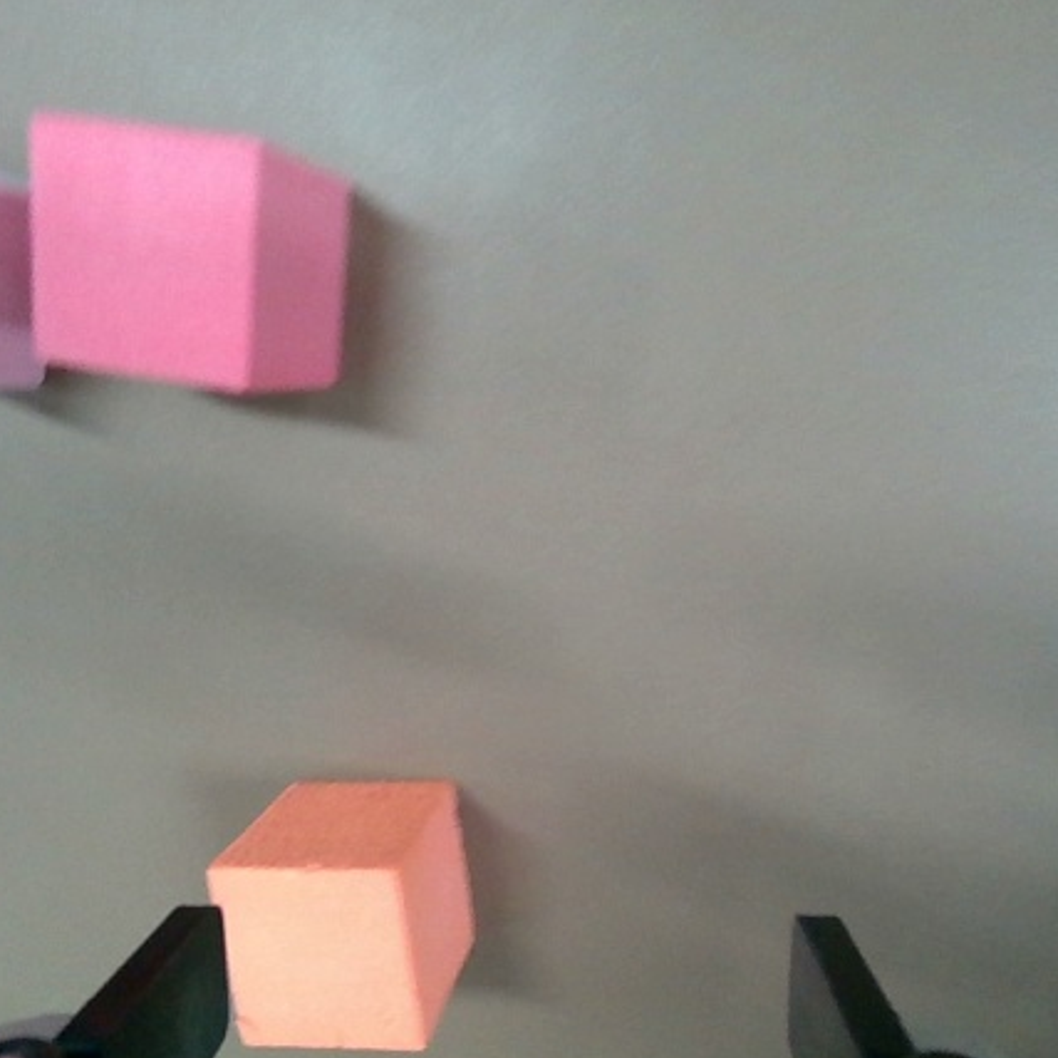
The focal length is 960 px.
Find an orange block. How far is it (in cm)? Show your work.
Position in the image: (340, 893)
Edges: (338, 783), (343, 1045)
Size in the image = √((343 - 338)² + (1045 - 783)²) = 262 px
True size ≈ 8.1 cm
Depth = focal length × true size / size in the image = 960 × 8.1 / 262 = 29.7 cm
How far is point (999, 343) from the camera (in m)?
0.264
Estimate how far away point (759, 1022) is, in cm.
33.0
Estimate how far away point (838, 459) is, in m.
0.279
